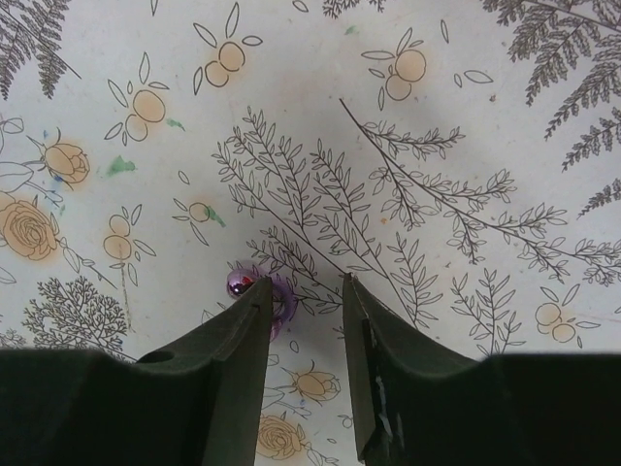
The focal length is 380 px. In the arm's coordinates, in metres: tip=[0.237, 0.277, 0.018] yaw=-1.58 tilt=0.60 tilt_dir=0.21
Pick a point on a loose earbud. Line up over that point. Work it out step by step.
Loose earbud: pixel (240, 282)
Going straight down, the gripper lands at: (309, 281)
Error right in the image ≈ -0.029 m
Error up in the image ≈ -0.002 m
Image right, in the arm's axes = (cos(yaw), sin(yaw)) = (cos(-1.58), sin(-1.58)) = (-0.009, -1.000)
Image up, in the arm's axes = (-sin(yaw), cos(yaw)) = (1.000, -0.009)
Move = error right * image right + error up * image up = -0.029 * (-0.009, -1.000) + (-0.002) * (1.000, -0.009) = (-0.002, 0.029) m
Goal = tip + move = (0.237, 0.277) + (-0.002, 0.029) = (0.235, 0.306) m
Distance to move = sqrt((-0.002)^2 + 0.029^2) = 0.029 m
Lined up before the move (within 0.02 m)? 0.029 >= 0.02, so no
